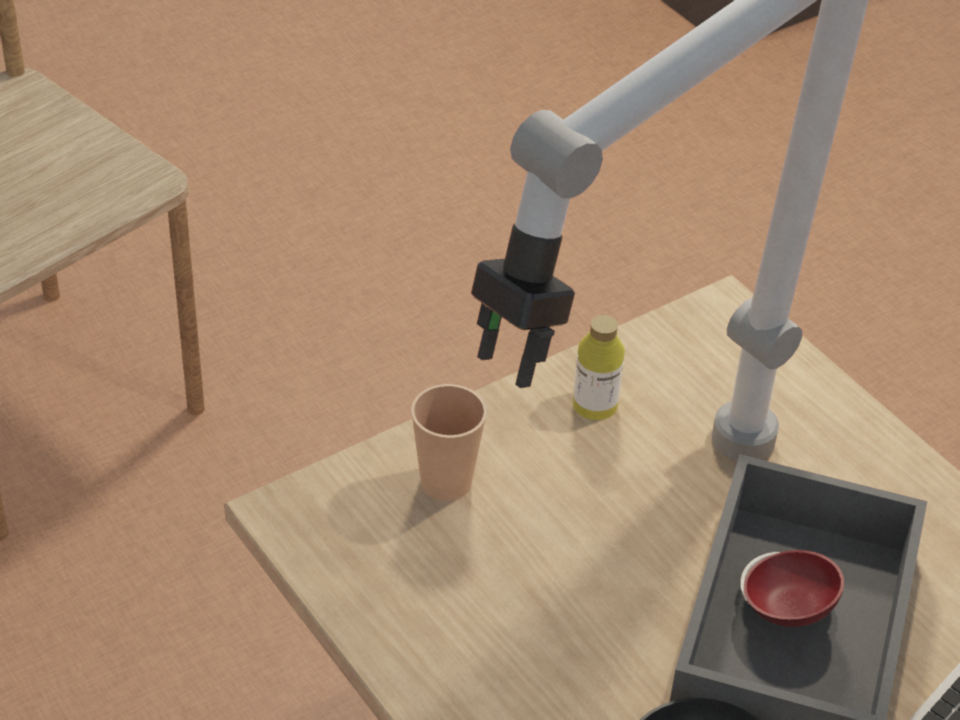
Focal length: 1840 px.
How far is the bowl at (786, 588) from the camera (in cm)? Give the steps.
Real size ~ 9.9 cm
Endpoints: (743, 588), (842, 588)
Size in pixels = 842 - 743 = 99 px
Distance from the camera = focal length * real size / size in pixels = 1840 * 9.9 / 99 = 184.0 cm
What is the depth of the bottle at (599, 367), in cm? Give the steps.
Real size ~ 5.2 cm
Endpoints: (576, 364), (622, 370)
Size in pixels = sqrt((622 - 576)**2 + (370 - 364)**2) = 46 px
Distance from the camera = focal length * real size / size in pixels = 1840 * 5.2 / 46 = 208.0 cm
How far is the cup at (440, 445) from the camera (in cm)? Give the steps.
Real size ~ 12.3 cm
Endpoints: (431, 496), (453, 385)
Size in pixels = sqrt((453 - 431)**2 + (496 - 385)**2) = 113 px
Distance from the camera = focal length * real size / size in pixels = 1840 * 12.3 / 113 = 200.3 cm
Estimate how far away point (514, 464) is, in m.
2.038
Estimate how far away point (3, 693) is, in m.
2.546
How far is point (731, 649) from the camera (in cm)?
185.9
